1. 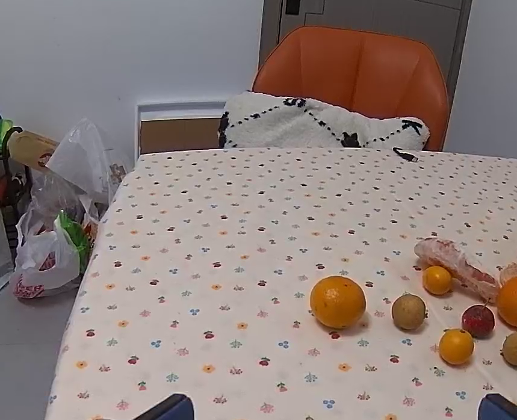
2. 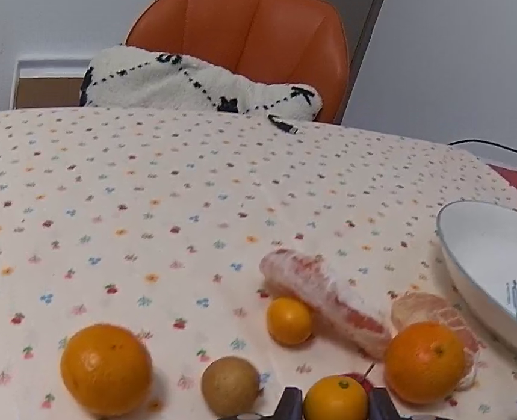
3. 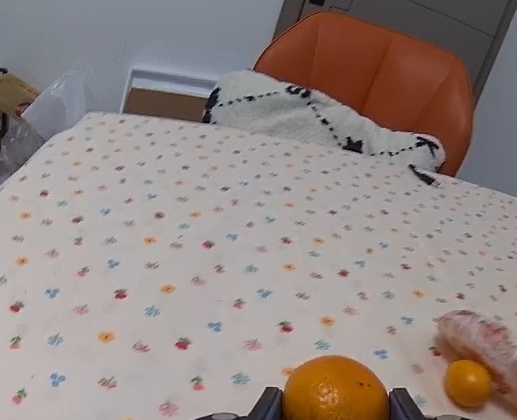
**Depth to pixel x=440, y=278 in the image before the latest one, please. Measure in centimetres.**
31.5 centimetres or so.

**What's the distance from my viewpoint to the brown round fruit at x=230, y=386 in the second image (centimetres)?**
Its depth is about 17.4 centimetres.

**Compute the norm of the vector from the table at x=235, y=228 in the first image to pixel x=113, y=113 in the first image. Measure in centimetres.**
Best guess: 151.7 centimetres.

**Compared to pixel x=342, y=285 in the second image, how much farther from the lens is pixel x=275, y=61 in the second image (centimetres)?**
Approximately 72.3 centimetres.

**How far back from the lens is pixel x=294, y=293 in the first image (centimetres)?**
It's roughly 34.8 centimetres from the lens.

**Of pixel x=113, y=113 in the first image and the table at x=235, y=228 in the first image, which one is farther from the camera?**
Pixel x=113, y=113 in the first image lies farther out.

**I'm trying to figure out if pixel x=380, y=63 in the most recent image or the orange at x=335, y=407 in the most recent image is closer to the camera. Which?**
The orange at x=335, y=407 in the most recent image is the nearer one.

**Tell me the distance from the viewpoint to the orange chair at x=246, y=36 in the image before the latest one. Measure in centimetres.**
I'd estimate 94.7 centimetres.

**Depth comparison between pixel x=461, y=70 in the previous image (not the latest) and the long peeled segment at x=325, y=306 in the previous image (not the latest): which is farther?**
That would be pixel x=461, y=70 in the previous image (not the latest).

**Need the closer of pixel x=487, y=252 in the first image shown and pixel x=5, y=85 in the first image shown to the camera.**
Pretty sure it's pixel x=487, y=252 in the first image shown.

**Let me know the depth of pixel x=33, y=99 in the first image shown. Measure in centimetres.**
Roughly 168.0 centimetres.

